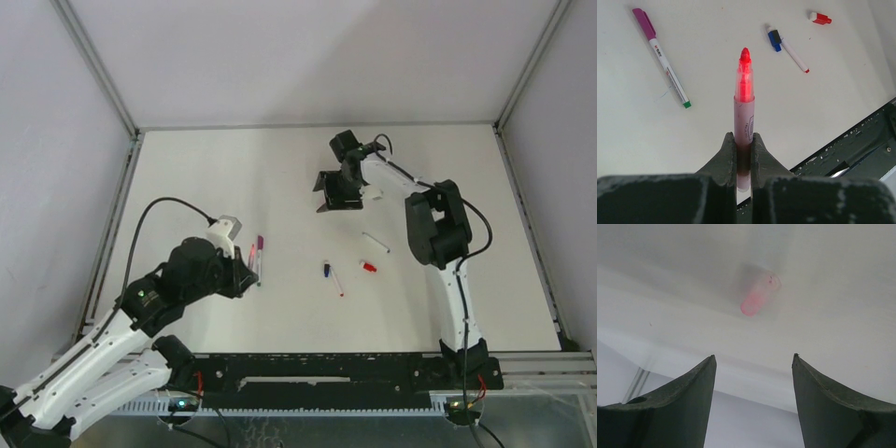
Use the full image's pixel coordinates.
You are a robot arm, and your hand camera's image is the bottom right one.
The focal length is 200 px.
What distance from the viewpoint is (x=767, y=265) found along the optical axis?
114 millimetres

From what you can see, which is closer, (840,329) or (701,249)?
(701,249)

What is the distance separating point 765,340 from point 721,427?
0.574 metres

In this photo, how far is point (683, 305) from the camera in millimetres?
187

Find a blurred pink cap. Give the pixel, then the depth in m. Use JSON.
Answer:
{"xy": [758, 295], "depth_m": 0.141}

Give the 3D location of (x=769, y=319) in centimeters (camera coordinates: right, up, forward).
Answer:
(2.0, 1.4, 16.6)

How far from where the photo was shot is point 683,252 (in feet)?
0.405

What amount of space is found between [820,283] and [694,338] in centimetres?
18.6

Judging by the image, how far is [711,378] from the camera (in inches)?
5.18

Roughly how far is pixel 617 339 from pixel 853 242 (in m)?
0.418

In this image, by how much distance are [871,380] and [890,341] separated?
10.0 centimetres

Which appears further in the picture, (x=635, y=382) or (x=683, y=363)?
(x=635, y=382)

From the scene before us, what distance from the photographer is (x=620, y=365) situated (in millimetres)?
558

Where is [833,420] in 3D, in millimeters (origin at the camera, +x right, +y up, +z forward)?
(31, -30, 69)

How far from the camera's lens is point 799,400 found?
0.117 meters

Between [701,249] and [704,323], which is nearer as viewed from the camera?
[701,249]

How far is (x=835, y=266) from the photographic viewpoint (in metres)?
0.101

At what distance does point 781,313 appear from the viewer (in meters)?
0.154
